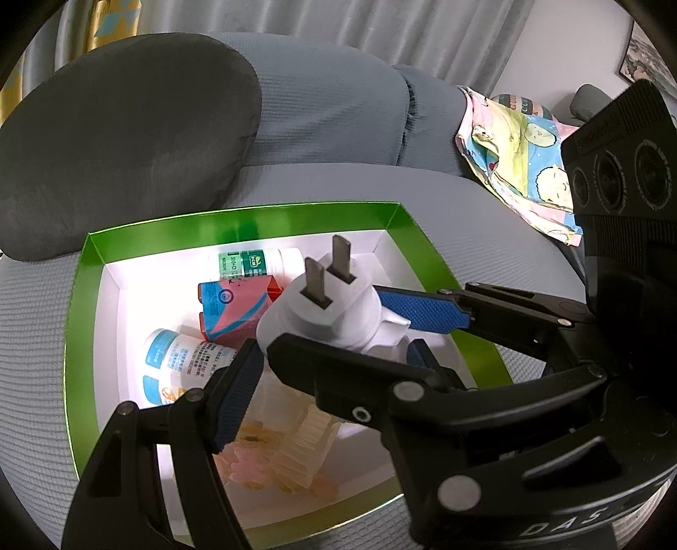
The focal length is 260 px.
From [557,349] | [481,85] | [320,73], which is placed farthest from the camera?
[481,85]

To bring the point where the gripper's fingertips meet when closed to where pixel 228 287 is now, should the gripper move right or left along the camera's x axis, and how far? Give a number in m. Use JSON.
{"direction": "left", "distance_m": 0.067}

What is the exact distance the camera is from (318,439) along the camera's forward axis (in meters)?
0.112

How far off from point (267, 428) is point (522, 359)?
28.4 centimetres

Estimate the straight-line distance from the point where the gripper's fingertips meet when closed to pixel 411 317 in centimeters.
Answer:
4.0

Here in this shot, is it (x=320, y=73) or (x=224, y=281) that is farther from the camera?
(x=320, y=73)

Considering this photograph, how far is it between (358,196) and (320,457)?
1.020ft

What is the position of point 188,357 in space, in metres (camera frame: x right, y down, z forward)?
(-0.079, 0.041, 0.115)

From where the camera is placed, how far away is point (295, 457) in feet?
0.346

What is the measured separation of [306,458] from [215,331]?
0.279ft

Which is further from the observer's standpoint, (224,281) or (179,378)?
(224,281)

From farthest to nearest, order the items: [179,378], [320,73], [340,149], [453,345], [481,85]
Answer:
1. [481,85]
2. [340,149]
3. [320,73]
4. [453,345]
5. [179,378]

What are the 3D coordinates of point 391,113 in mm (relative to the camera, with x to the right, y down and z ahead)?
(96, -310, 412)

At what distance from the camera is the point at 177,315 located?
0.168m

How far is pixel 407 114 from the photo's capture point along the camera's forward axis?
0.432m

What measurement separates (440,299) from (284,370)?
81mm

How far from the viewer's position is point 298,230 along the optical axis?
0.201 m

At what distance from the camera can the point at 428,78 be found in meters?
0.423

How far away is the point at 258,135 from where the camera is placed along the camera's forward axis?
0.336 m

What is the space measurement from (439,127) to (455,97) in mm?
102

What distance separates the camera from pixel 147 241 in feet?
0.474

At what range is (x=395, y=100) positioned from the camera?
40.3 centimetres

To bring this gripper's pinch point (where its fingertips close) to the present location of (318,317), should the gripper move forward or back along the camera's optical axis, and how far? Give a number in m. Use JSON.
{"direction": "back", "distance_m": 0.041}

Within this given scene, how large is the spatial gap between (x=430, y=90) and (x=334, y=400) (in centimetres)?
58.3

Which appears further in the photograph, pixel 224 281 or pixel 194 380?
pixel 224 281

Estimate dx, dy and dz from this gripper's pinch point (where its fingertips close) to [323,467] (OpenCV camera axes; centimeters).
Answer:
(-1.0, 8.4, 0.1)

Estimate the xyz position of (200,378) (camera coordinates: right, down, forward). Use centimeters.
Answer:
(-7.0, 5.1, 11.1)
